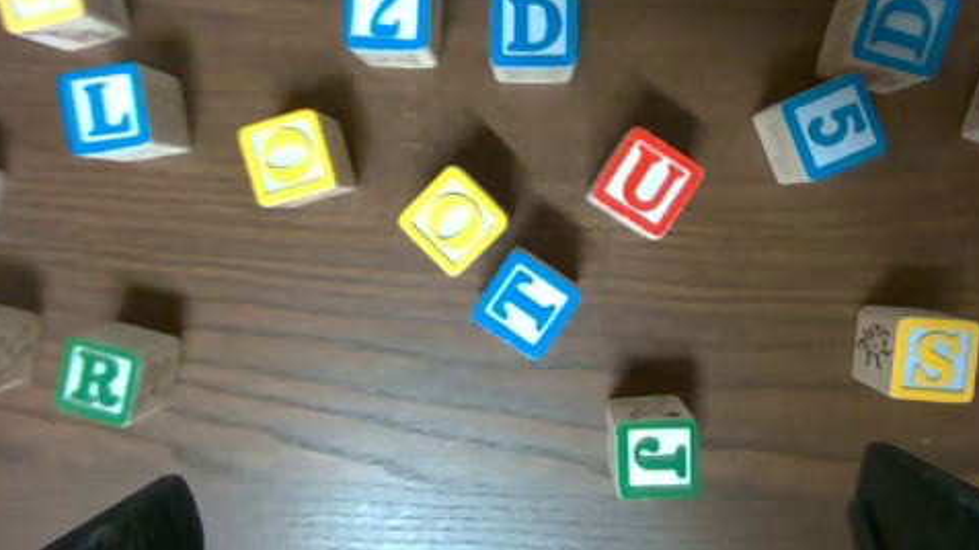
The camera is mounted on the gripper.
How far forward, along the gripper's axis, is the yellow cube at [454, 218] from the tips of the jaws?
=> 15.4cm more.
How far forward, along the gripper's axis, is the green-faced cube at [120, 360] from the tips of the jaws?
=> 14.1cm more.
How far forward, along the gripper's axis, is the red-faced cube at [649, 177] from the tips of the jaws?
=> 15.7cm more.
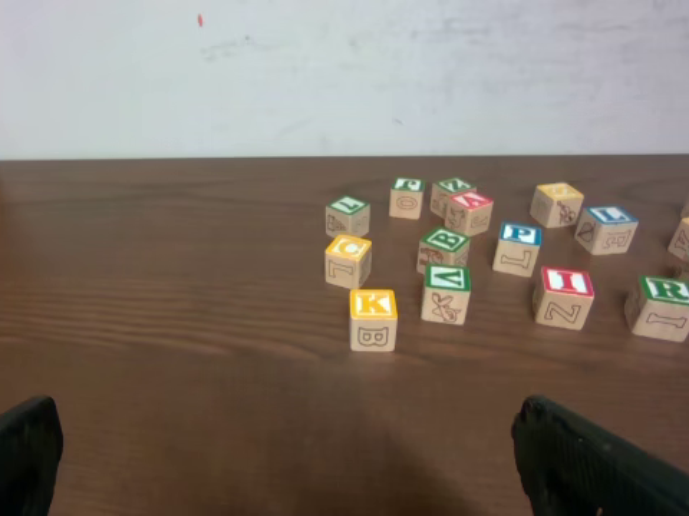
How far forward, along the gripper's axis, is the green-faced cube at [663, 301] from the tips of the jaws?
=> 18.2cm more.
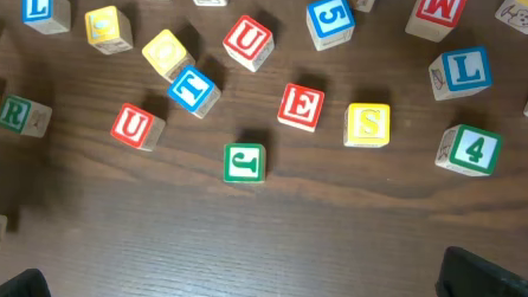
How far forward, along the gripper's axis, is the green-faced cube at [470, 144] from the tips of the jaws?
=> 18.0cm more.
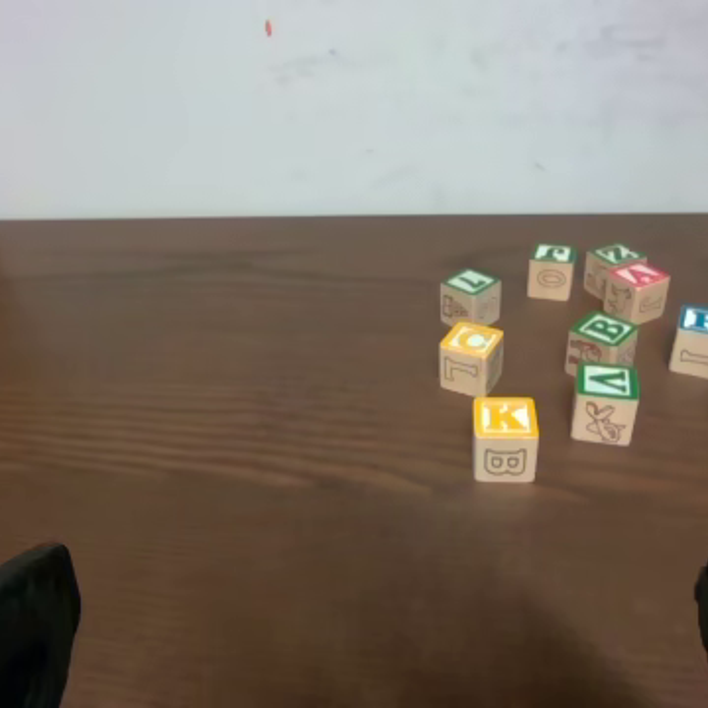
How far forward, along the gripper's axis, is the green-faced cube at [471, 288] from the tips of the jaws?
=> 32.4cm more.
